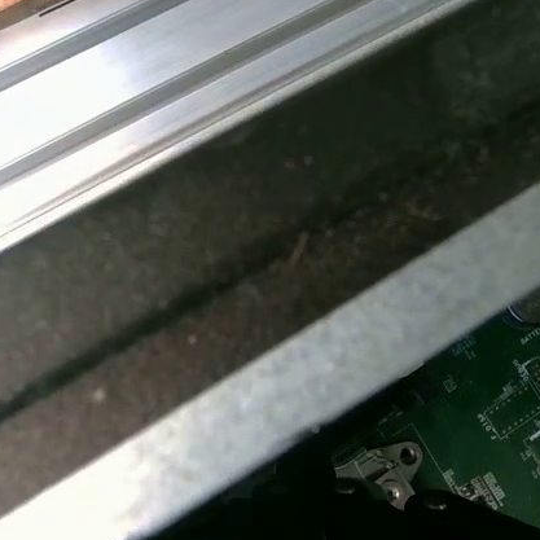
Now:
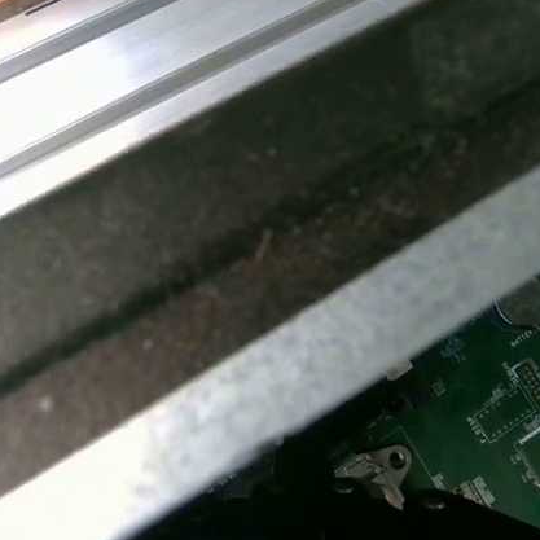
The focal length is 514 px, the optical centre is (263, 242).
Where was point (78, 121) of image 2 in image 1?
[91, 121]
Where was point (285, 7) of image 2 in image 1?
[295, 6]
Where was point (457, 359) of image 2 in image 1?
[468, 356]
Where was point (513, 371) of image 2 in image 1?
[523, 367]
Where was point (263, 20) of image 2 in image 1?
[273, 19]
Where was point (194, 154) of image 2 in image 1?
[235, 162]
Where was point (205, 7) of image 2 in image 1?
[216, 7]
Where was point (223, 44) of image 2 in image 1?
[234, 44]
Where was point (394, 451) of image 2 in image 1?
[405, 447]
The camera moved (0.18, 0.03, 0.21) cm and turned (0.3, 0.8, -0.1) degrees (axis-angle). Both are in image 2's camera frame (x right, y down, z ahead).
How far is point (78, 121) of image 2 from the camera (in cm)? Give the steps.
Same point in image 1: (91, 121)
Lens distortion: small
Without the rotation = (91, 121) rotated by (-0.3, -0.8, 0.1) degrees = (83, 123)
Shift in x = 83 - 78 = 5 px, too small to triangulate
Depth by eye ≈ 20.7 cm
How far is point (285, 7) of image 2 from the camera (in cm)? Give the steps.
Same point in image 1: (295, 6)
Lens distortion: small
Without the rotation = (295, 6) rotated by (-0.3, -0.8, 0.1) degrees = (288, 9)
Shift in x = 288 - 285 = 3 px, too small to triangulate
Depth by eye ≈ 22.3 cm
